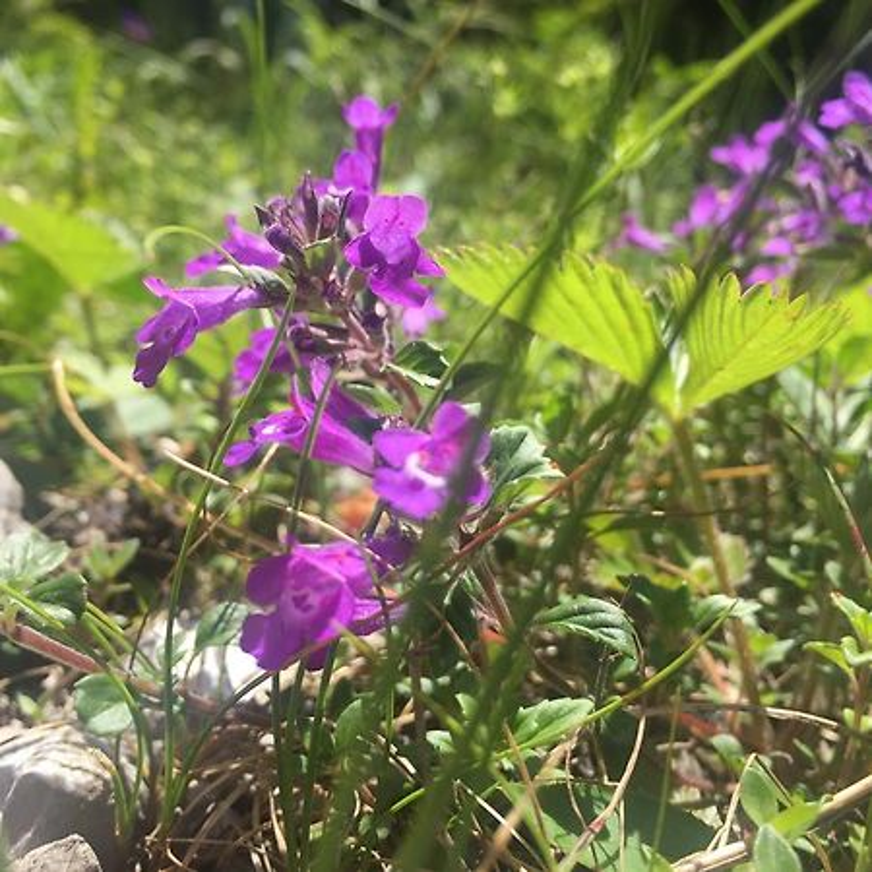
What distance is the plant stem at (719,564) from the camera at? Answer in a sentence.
Relative to the camera, the plant stem at (719,564) sits at a depth of 22 cm.
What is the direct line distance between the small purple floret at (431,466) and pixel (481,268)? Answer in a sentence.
The direct distance between the small purple floret at (431,466) and pixel (481,268) works out to 5 cm.
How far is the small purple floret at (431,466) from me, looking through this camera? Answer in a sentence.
Seen from the camera, the small purple floret at (431,466) lies at a depth of 17 cm.
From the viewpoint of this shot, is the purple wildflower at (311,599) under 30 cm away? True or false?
True
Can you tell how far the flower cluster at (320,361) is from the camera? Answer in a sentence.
The distance between the lens and the flower cluster at (320,361) is 19 cm.
